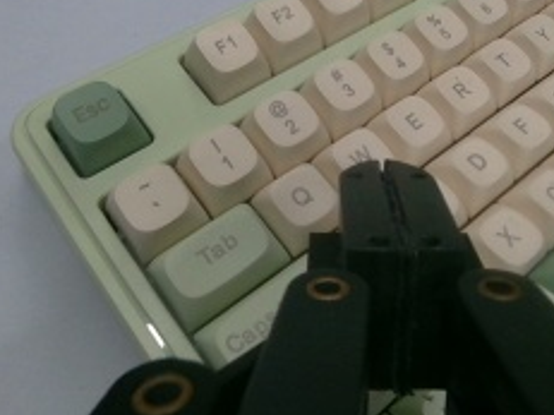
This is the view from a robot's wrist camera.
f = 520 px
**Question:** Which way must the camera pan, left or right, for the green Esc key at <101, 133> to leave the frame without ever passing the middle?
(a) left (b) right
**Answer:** b

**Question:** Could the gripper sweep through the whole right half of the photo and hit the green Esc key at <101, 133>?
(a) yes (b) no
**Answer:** b

